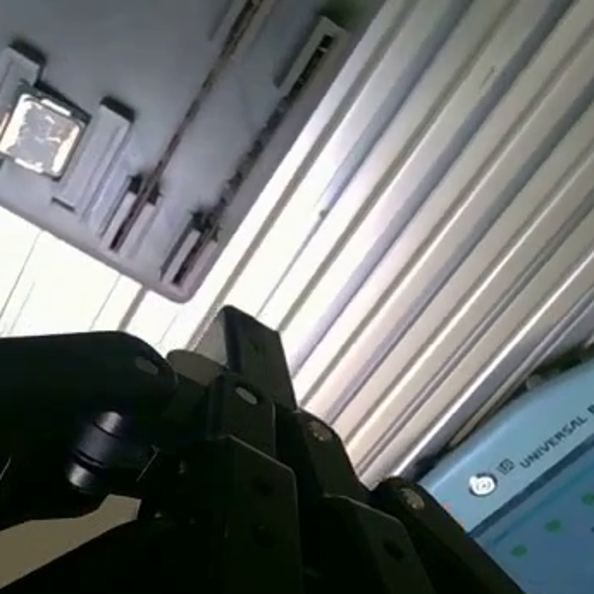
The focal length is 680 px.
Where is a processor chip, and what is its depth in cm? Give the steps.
Location: (38, 131)
Endpoints: (6, 117), (72, 150)
Span in pixels = sqrt((72 - 6)^2 + (150 - 117)^2) = 74 px
Real span: about 3.3 cm
Distance from the camera = focal length * real span / span in pixels = 680 * 3.3 / 74 = 30.3 cm
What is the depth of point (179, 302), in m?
0.38
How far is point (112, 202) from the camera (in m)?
0.34
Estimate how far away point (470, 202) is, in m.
0.36
